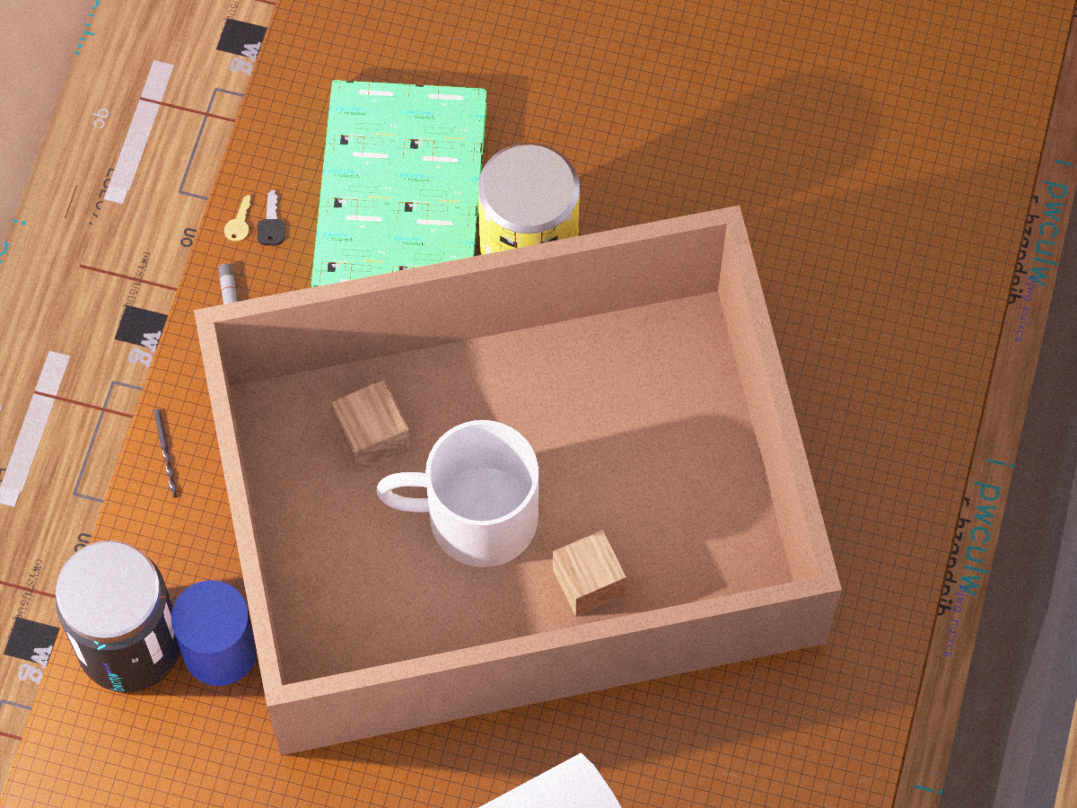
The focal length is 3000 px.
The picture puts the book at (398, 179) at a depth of 2.29 metres.
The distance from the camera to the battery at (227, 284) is 2.26 metres.
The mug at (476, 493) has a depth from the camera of 2.20 metres.
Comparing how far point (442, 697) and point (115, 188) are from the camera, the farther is point (115, 188).
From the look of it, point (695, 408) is 2.23 metres from the camera.
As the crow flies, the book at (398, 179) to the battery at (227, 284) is 0.15 metres.
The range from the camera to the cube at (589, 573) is 2.14 metres.
